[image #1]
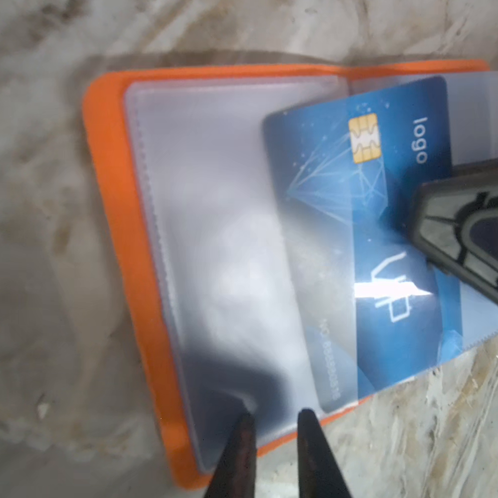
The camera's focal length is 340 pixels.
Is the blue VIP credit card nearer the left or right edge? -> right
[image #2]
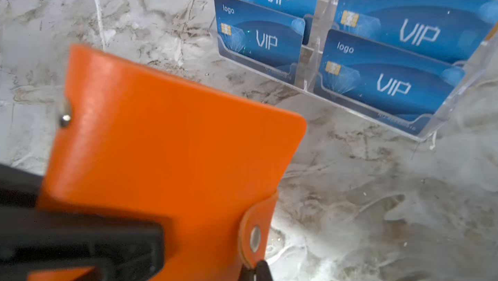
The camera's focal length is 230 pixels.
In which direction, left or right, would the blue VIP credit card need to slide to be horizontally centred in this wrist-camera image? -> left
